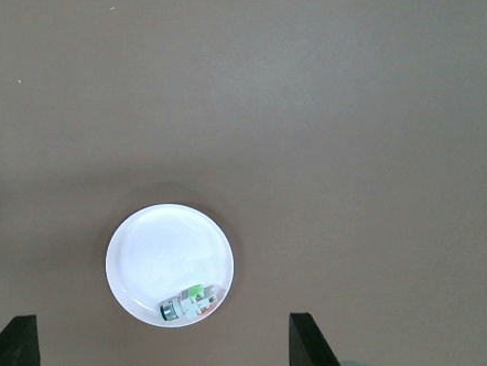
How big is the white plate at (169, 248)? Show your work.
Real span ~ 18.2 cm
Opposite edges: (106, 265), (233, 265)
Span in pixels = 233 - 106 = 127 px
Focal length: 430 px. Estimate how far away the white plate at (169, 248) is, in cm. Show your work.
Distance from the camera = focal length * real span / span in pixels = 430 * 18.2 / 127 = 61.6 cm
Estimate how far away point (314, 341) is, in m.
0.126
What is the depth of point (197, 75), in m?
0.592
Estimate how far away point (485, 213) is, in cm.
60.3
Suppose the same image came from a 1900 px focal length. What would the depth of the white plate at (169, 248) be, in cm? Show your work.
Distance from the camera = focal length * real span / span in pixels = 1900 * 18.2 / 127 = 272.3 cm
